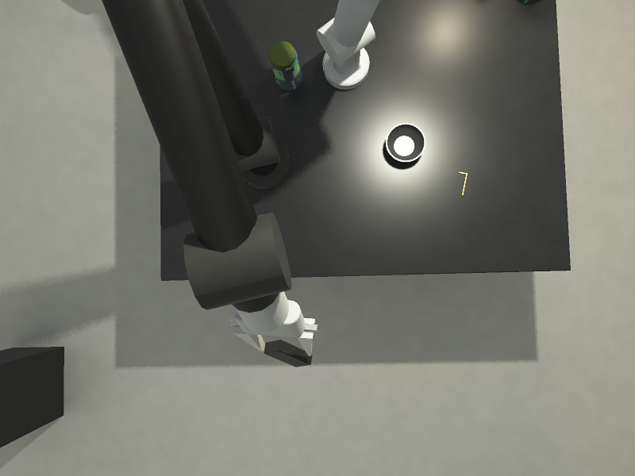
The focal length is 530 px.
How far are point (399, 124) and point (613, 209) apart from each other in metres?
1.108

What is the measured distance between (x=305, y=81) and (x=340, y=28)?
31.4cm

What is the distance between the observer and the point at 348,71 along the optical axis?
1217 millimetres

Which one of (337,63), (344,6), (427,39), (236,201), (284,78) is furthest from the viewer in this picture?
(427,39)

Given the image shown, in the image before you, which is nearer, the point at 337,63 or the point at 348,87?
the point at 337,63

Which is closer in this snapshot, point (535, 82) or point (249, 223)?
point (249, 223)

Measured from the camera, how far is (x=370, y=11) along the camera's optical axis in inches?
34.32

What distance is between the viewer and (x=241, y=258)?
1.908ft

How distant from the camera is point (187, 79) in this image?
514mm

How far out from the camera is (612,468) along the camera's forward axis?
6.052 ft

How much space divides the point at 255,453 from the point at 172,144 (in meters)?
1.633

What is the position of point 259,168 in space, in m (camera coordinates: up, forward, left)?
(0.151, 1.156, 0.125)

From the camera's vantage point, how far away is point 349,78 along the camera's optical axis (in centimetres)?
124.4

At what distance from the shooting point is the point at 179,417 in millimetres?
1939

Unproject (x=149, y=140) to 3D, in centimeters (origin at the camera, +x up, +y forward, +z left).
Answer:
(36.7, 200.8, 63.4)

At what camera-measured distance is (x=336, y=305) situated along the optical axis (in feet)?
6.337

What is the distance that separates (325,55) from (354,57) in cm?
12.3
